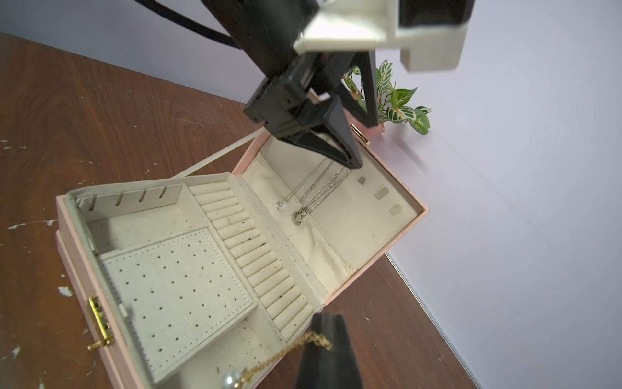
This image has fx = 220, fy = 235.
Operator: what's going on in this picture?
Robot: an open pink jewelry box with a cream interior sits on a dark wooden surface, with black robot gripper parts above it, a gold chain near the bottom and a leafy plant by the wall.
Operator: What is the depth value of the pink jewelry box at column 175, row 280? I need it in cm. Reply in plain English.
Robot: 21.2 cm, roughly.
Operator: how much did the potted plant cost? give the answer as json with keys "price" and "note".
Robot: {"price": null, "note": "can't tell the price from the photo"}
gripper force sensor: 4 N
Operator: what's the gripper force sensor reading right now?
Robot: the gripper force sensor reads 4 N.
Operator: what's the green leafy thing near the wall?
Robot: a potted plant
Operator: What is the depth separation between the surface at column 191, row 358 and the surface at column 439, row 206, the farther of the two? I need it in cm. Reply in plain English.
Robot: 32.7 cm more distance.
